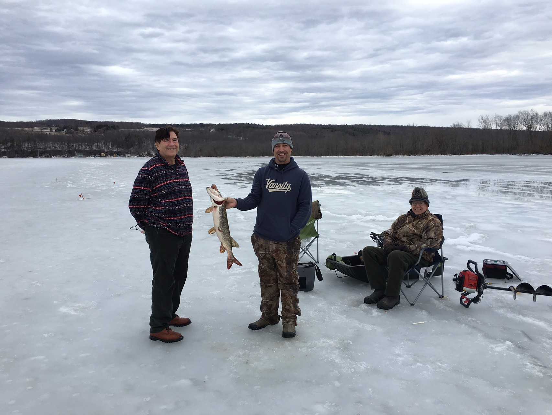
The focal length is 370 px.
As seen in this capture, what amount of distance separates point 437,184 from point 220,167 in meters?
21.4

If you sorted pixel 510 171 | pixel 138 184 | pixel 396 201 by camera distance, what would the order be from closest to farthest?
1. pixel 138 184
2. pixel 396 201
3. pixel 510 171

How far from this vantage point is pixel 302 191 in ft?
11.2

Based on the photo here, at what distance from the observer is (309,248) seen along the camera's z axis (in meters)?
6.49

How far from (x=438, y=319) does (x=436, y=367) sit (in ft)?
3.20

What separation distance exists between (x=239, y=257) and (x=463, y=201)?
8578mm

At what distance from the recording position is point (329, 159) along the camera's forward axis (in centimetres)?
5747

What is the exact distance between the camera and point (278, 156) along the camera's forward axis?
3357 mm

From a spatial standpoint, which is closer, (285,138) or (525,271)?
(285,138)

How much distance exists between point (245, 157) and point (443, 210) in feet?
220

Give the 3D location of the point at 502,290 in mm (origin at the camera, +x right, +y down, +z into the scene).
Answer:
(2820, 1037, 4652)

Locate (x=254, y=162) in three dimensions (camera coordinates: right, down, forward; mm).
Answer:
(-2423, -5086, 42750)

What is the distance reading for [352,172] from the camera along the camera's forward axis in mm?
26562

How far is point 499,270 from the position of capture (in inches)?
177

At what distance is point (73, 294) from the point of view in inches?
174

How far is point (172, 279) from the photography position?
3359 mm

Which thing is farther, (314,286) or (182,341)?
(314,286)

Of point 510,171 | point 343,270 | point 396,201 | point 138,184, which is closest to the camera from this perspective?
point 138,184

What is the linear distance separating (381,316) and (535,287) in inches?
88.7

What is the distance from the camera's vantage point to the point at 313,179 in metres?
20.7

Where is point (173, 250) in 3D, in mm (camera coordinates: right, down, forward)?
(-893, 377, 3260)

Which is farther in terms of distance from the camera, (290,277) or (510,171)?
(510,171)

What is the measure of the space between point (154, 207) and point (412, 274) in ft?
11.3
